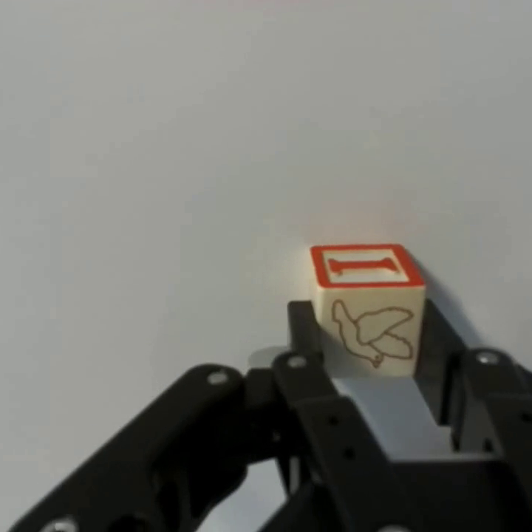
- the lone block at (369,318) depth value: 0.148 m
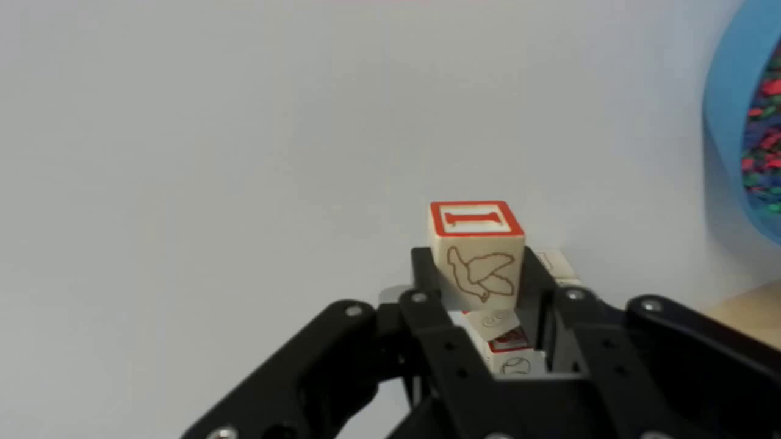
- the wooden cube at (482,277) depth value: 0.149 m
